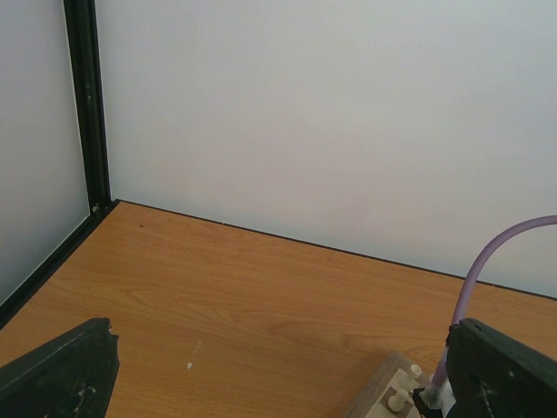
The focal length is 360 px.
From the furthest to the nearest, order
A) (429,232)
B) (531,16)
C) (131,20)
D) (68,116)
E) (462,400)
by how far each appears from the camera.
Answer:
(429,232), (68,116), (131,20), (531,16), (462,400)

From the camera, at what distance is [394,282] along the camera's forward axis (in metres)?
0.623

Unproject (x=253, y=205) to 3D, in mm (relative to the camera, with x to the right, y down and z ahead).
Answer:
(-47, -6, 661)

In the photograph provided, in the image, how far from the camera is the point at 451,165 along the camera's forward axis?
0.578 meters

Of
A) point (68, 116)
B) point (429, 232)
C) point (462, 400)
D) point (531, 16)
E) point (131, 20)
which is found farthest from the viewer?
point (429, 232)

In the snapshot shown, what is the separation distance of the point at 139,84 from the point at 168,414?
1.537 feet

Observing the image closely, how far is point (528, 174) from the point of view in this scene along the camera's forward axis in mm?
571

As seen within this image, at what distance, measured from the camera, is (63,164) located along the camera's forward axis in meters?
0.569

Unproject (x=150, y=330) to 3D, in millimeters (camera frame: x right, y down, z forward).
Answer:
(-163, 155, 449)

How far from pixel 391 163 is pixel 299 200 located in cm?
17.0

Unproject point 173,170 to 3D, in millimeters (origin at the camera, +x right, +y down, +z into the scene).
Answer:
(-189, -69, 639)

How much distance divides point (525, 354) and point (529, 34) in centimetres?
55.3

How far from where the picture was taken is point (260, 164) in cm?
61.4

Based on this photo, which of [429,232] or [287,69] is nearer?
[287,69]

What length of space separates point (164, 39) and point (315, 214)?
0.377 meters

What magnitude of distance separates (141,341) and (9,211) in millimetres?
253

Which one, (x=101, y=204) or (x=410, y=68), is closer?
(x=410, y=68)

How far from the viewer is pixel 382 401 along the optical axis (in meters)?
0.405

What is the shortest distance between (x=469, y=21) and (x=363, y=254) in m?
0.417

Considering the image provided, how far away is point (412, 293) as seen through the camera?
60.8 centimetres

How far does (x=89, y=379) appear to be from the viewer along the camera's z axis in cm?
8.2

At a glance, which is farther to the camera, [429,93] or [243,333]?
[429,93]

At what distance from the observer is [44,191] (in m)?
0.536
